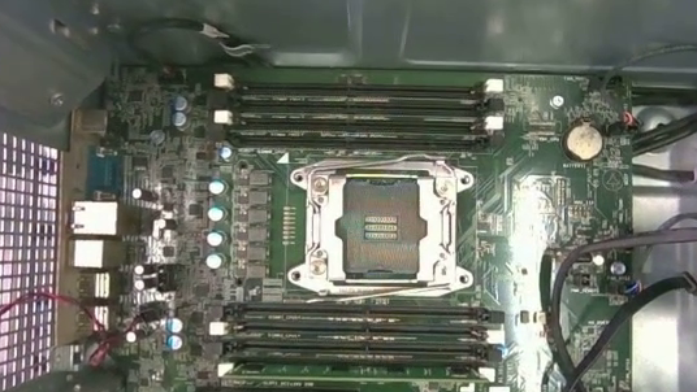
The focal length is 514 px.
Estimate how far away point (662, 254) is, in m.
0.302
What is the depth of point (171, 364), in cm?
29.0
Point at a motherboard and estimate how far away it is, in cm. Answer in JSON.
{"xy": [378, 287], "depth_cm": 28.8}
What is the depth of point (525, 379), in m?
0.288
